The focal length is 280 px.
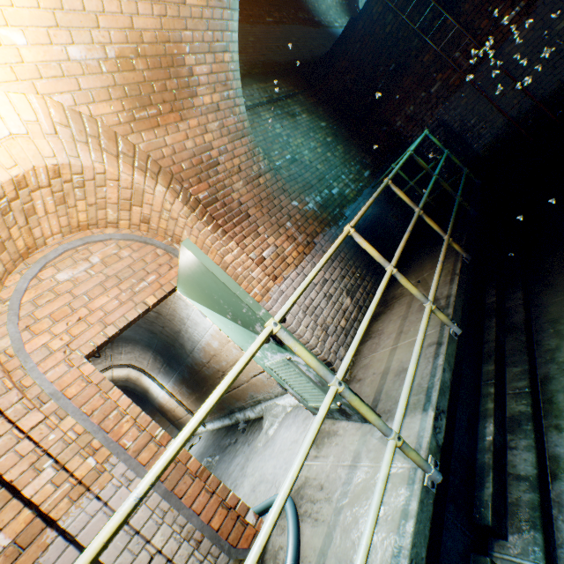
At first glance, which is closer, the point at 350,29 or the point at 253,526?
the point at 253,526

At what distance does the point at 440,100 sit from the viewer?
20.6 ft

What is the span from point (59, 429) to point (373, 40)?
852cm

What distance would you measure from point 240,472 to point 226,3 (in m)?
5.55

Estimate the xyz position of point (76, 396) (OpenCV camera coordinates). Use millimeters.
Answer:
(-1643, 911, 2252)

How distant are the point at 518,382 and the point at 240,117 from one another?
14.2ft

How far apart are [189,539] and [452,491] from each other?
6.41 feet

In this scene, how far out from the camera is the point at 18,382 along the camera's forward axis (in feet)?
6.95

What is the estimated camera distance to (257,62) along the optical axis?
253 inches

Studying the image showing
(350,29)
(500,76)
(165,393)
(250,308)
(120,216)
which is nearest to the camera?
(250,308)

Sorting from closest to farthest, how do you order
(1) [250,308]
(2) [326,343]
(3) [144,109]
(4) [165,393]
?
(1) [250,308] < (3) [144,109] < (2) [326,343] < (4) [165,393]

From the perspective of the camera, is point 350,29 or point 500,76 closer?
point 500,76

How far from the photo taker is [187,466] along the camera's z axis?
2.35 metres

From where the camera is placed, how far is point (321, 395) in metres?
2.54

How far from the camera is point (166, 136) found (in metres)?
2.96

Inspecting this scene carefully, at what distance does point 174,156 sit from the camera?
10.0ft

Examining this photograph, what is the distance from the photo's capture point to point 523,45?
5.25 m

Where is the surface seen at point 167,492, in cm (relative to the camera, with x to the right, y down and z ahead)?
(-89, 164, 220)

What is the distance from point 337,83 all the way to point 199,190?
5878 millimetres

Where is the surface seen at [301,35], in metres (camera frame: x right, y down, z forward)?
(0.61, -7.60, 8.70)

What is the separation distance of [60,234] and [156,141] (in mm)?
1306

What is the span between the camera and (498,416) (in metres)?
2.36

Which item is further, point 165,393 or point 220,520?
point 165,393
